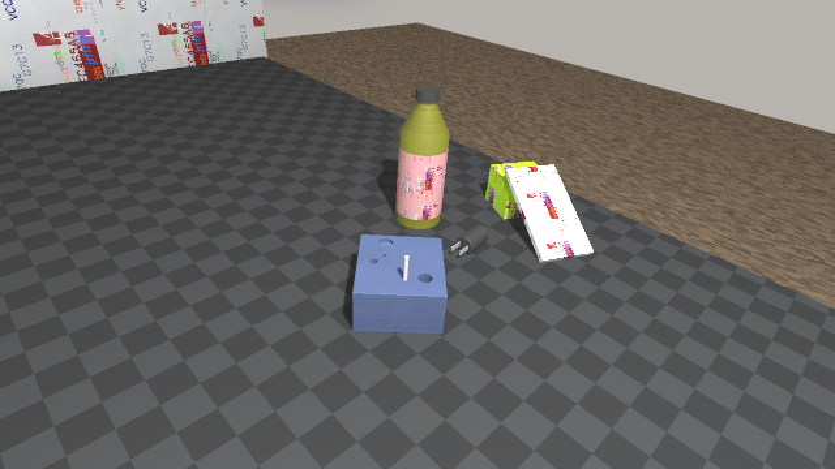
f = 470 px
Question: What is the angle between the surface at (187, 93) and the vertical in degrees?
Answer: 90°

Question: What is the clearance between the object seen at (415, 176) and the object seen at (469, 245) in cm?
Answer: 5.3 centimeters

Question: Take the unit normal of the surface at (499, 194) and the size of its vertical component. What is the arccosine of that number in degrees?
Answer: 90°

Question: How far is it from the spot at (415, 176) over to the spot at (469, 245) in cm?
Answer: 11.3 centimeters

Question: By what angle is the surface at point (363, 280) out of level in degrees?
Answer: 0°

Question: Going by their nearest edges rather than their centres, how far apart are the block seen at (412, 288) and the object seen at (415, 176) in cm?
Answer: 9.6 centimeters

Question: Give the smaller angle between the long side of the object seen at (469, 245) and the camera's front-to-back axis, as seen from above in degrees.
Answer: 37°

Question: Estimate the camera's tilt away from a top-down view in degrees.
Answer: 56°

